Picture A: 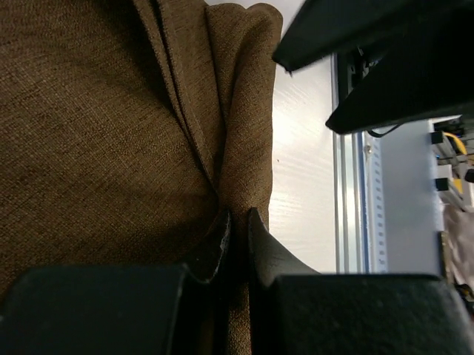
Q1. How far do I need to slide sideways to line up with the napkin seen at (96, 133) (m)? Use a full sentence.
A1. The off-center distance of the napkin seen at (96, 133) from the gripper centerline is 0.054 m left.

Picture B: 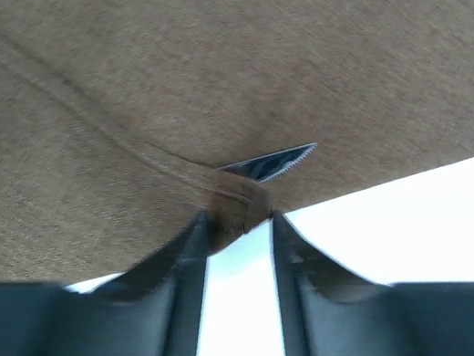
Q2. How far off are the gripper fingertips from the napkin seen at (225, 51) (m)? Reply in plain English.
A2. Distance from the fingertips to the napkin seen at (225, 51): 0.072 m.

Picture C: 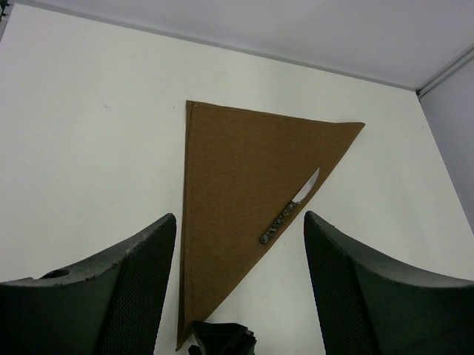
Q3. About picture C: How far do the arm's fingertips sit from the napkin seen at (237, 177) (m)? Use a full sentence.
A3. Measured at the fingertips, my distance to the napkin seen at (237, 177) is 0.436 m.

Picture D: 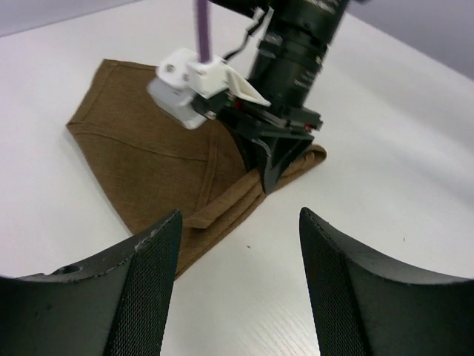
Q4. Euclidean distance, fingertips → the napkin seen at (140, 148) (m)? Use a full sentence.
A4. The napkin seen at (140, 148) lies roughly 0.241 m from the fingertips.

